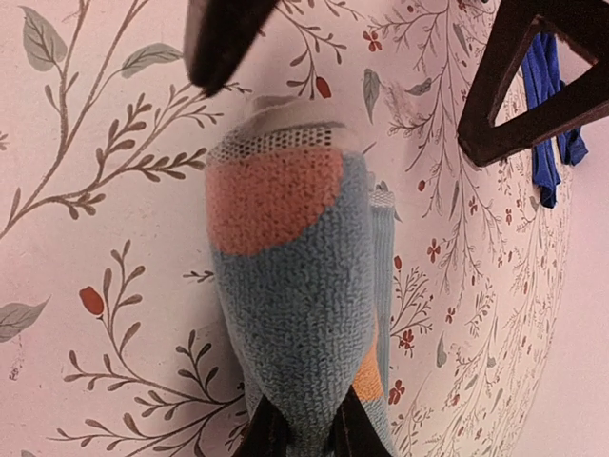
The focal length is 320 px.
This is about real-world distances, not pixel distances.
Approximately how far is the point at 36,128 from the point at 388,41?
0.186m

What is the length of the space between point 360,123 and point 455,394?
0.737 feet

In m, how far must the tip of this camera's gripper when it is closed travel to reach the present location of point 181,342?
0.052

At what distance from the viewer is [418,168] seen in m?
0.184

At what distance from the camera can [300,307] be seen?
0.068 meters

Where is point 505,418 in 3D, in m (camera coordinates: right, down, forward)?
(0.261, 0.251, 0.316)

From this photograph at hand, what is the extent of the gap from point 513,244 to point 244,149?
0.301 metres

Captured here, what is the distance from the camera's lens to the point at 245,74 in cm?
12.3

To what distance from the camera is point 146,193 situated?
103mm

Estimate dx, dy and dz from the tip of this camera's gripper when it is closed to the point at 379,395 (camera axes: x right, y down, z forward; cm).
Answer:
(2.3, 0.4, 0.3)

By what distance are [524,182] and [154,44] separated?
14.04 inches

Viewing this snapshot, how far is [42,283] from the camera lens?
0.082 metres

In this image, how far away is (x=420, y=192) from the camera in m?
0.185

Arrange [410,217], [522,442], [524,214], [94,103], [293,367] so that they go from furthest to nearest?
[522,442]
[524,214]
[410,217]
[94,103]
[293,367]

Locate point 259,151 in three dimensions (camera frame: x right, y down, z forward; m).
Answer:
(-0.010, -0.016, 0.070)

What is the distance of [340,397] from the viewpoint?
6.9cm

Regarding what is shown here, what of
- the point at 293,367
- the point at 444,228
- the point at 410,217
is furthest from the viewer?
the point at 444,228

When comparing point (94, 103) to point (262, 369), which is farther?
point (94, 103)

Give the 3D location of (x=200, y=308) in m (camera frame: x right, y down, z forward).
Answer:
(-0.040, 0.031, 0.115)

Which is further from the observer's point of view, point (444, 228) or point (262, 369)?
point (444, 228)

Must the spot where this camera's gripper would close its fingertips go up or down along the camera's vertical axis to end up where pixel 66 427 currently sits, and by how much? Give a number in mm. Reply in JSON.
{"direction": "down", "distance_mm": 23}

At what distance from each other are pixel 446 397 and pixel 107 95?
28.6cm

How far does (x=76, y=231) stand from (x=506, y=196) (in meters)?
0.318

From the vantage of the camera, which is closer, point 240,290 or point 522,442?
point 240,290

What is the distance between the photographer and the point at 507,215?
0.871ft

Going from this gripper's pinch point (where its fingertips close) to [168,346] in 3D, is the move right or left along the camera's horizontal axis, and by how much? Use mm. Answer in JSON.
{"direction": "left", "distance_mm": 52}

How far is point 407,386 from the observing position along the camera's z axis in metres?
0.186
